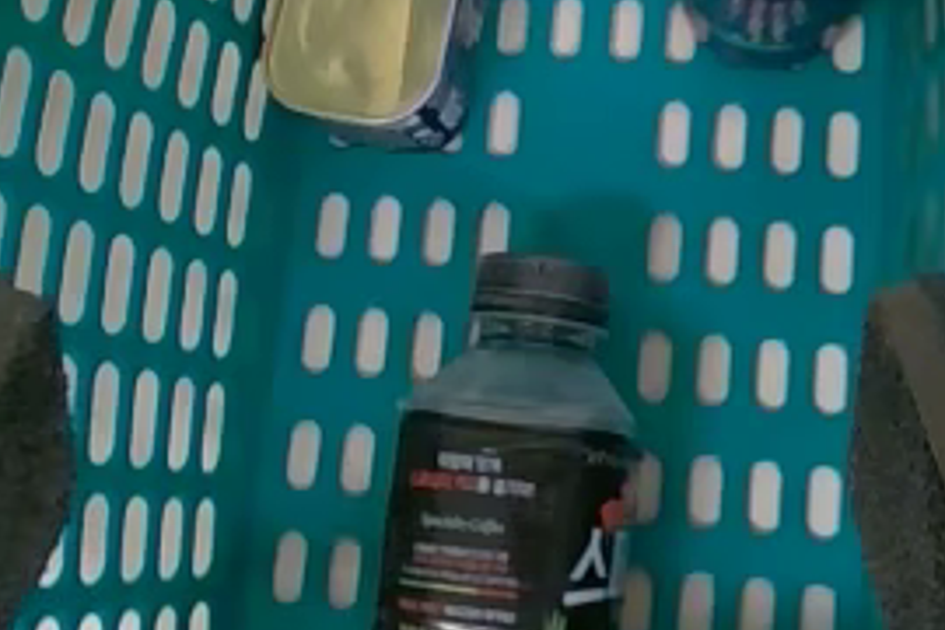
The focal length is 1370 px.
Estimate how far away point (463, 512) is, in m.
0.36
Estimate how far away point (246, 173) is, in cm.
42.4
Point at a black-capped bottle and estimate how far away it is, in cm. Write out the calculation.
Location: (502, 540)
Edge pixels: (382, 555), (619, 582)
Apparent size = sqrt((619 - 382)^2 + (582 - 555)^2) = 239 px
Actual size: about 6.3 cm
Distance = focal length * actual size / apparent size = 1370 * 6.3 / 239 = 36.1 cm
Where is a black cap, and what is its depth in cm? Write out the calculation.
Location: (547, 288)
Edge pixels: (478, 278), (607, 295)
Apparent size = sqrt((607 - 478)^2 + (295 - 278)^2) = 130 px
Actual size: about 3.6 cm
Distance = focal length * actual size / apparent size = 1370 * 3.6 / 130 = 37.9 cm
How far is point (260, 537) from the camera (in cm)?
43.4
